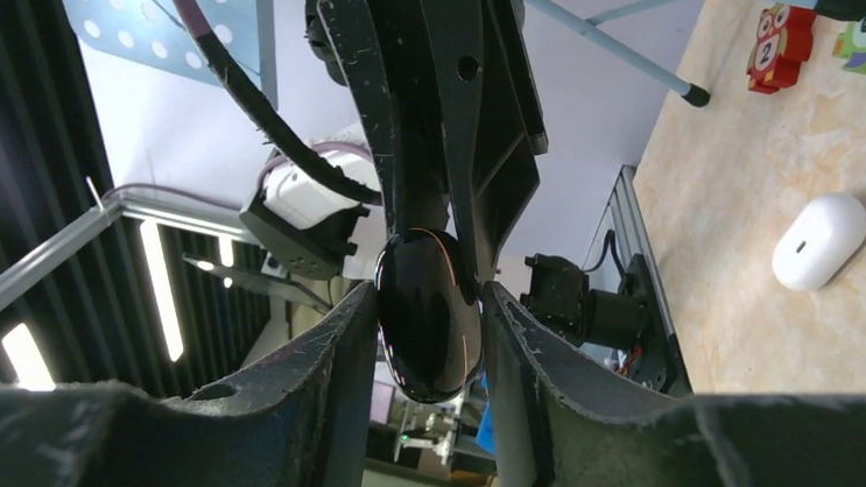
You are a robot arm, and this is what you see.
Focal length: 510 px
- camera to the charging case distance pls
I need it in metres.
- approx. 0.287 m
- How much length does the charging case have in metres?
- approx. 0.063 m
